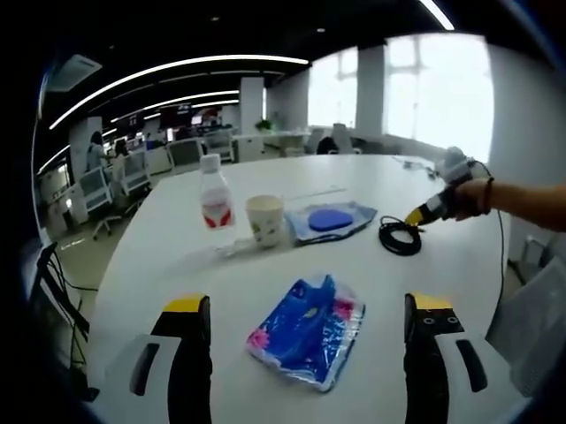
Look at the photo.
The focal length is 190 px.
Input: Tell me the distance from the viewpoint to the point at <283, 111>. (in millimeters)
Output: 5206 millimeters.
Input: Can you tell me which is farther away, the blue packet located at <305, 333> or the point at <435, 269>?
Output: The point at <435, 269>.
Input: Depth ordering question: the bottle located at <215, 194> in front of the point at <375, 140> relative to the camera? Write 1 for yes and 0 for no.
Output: 1
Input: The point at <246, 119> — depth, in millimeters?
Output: 4960 millimeters.
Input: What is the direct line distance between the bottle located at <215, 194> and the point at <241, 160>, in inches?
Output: 118.6 inches.
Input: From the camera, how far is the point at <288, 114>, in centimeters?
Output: 500.2 centimeters.
